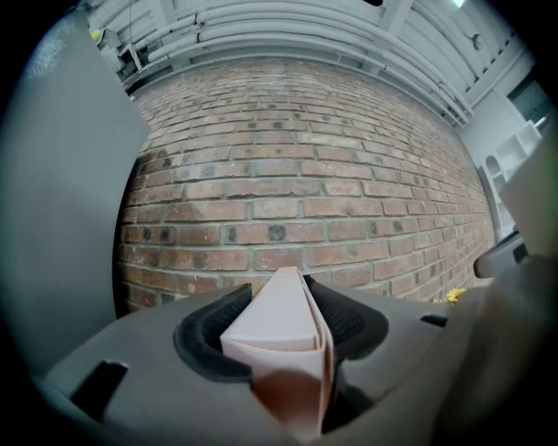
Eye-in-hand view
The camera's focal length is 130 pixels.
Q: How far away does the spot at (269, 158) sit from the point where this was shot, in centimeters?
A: 34.2 cm
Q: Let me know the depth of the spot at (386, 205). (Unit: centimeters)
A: 33.1 cm
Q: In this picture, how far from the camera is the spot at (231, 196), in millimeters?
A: 309 mm
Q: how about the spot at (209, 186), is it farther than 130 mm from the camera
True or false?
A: true
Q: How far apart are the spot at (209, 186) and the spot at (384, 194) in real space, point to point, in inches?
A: 19.9 in
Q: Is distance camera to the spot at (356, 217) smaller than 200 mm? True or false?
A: false
